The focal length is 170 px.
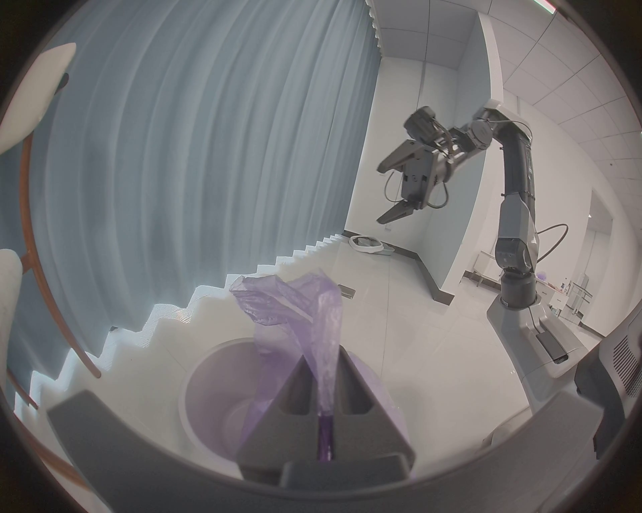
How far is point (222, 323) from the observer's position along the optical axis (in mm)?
625

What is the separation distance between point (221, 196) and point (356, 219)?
5.981 ft

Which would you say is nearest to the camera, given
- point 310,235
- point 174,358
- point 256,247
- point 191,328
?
point 174,358

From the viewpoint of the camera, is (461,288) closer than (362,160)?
Yes

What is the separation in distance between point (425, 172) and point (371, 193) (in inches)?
78.45

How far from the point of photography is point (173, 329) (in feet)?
1.680

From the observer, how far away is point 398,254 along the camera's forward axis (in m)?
2.054

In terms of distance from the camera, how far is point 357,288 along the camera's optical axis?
42.51 inches

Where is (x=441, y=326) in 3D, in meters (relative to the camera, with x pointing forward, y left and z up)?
(0.843, -0.702, -0.408)

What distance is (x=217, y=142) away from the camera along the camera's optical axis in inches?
19.29

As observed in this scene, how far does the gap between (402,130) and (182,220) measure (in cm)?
234.9

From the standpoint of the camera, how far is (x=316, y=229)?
1.424 m

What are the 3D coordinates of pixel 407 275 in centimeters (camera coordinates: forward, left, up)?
(149.0, -79.7, -16.7)

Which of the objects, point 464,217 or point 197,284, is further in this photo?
point 464,217

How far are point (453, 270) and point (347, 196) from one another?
134.5 centimetres

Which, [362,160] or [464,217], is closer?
[464,217]

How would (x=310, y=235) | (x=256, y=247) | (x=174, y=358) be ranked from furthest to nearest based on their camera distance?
(x=310, y=235) → (x=256, y=247) → (x=174, y=358)

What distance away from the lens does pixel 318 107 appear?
0.843 meters

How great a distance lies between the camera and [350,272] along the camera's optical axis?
129.8cm

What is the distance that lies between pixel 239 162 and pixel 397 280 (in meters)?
1.324

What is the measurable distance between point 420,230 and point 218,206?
2155 mm

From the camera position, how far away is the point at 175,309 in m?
0.576

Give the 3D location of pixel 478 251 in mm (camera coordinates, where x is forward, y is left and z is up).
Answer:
(1751, -2034, 63)
